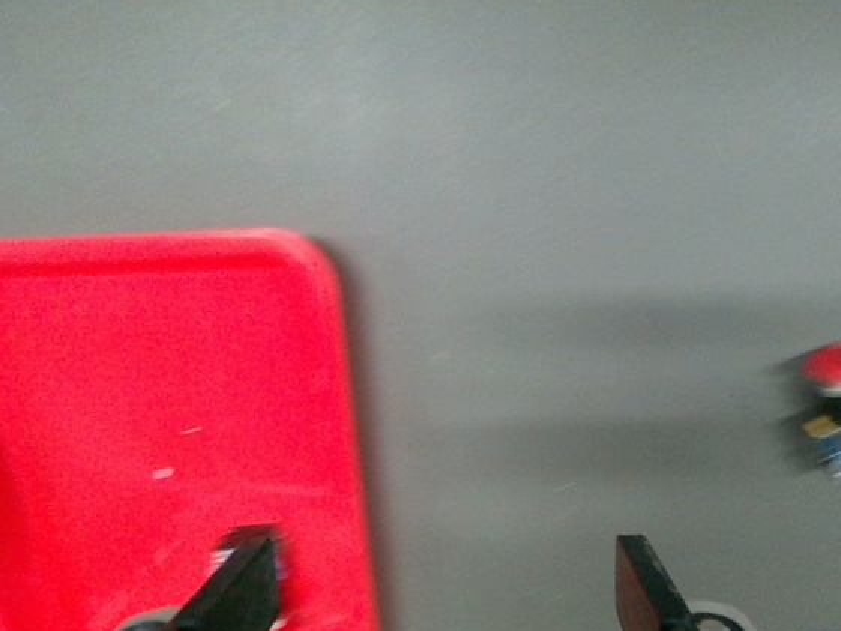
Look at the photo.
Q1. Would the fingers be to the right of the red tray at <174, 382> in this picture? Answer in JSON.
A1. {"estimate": true}

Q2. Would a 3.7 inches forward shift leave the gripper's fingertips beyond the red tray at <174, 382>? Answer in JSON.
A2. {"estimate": false}

